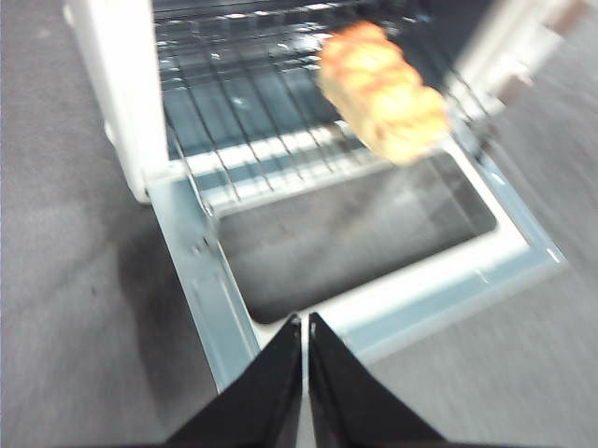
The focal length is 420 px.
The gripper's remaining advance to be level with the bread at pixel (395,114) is 17 centimeters.
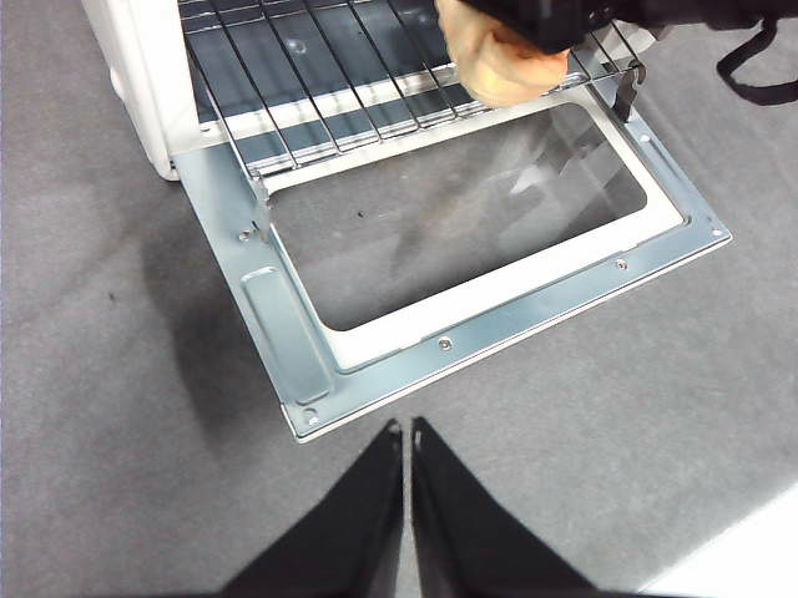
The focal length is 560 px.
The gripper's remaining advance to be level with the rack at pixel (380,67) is 29 centimeters.
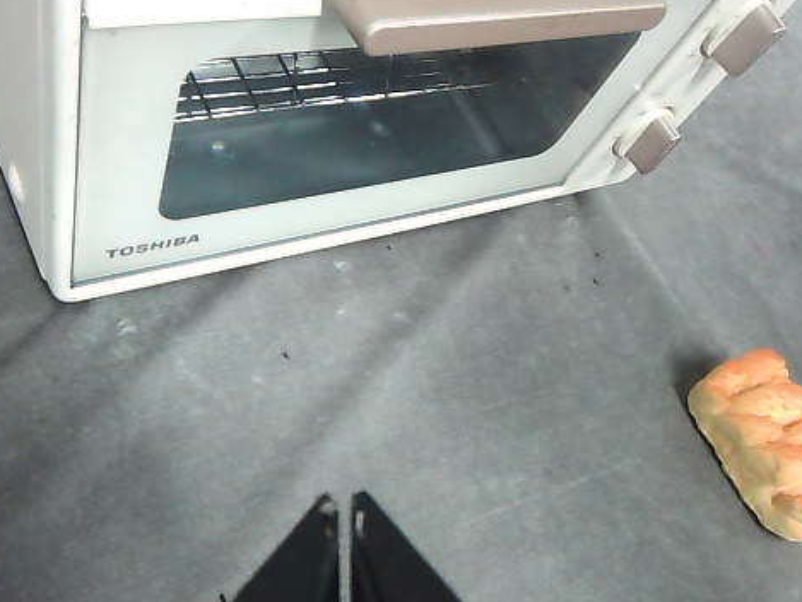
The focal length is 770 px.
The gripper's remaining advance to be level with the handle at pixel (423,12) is 15 centimeters.
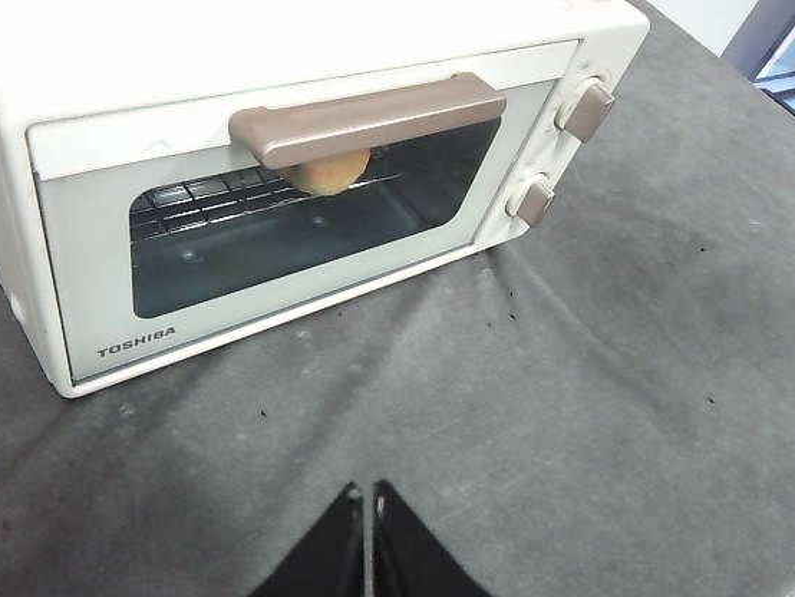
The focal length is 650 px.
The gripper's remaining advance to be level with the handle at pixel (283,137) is 16 centimeters.
